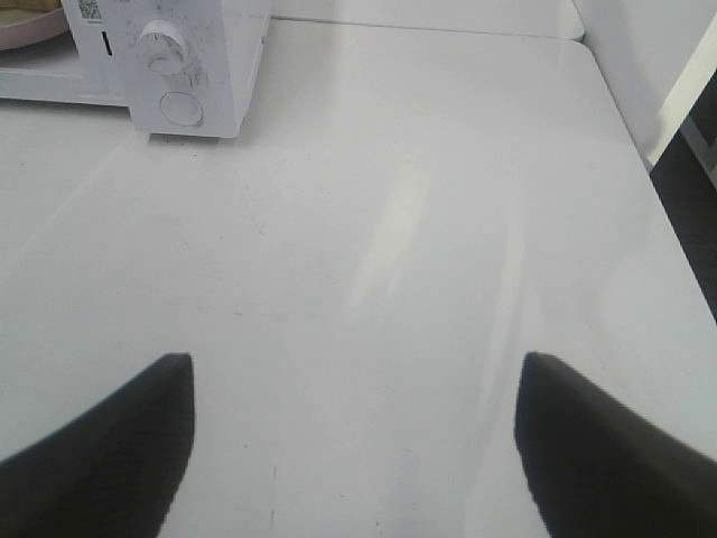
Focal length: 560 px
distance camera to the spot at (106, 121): 54 centimetres
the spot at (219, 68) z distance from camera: 46 centimetres
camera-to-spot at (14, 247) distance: 44 centimetres
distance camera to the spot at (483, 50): 67 centimetres
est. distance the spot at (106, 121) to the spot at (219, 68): 16 centimetres
